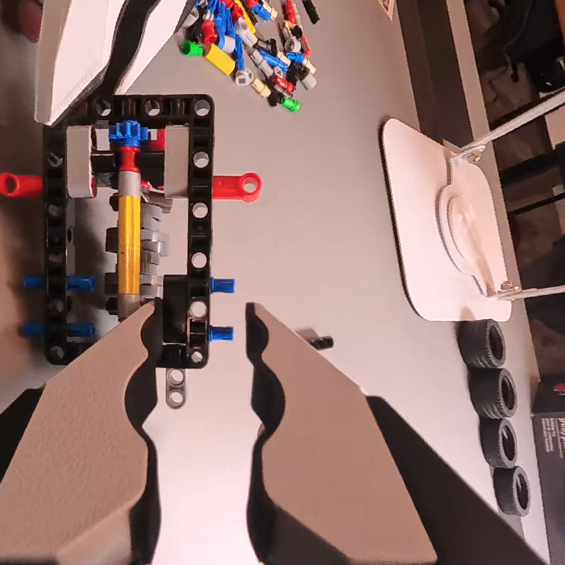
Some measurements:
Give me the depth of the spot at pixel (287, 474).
Roughly 7.2 cm
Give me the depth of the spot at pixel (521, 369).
Roughly 51.2 cm
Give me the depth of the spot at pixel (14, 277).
Roughly 13.9 cm
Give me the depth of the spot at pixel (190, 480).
Roughly 16.9 cm
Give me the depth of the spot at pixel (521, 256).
Roughly 234.2 cm
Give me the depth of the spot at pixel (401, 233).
Roughly 36.5 cm
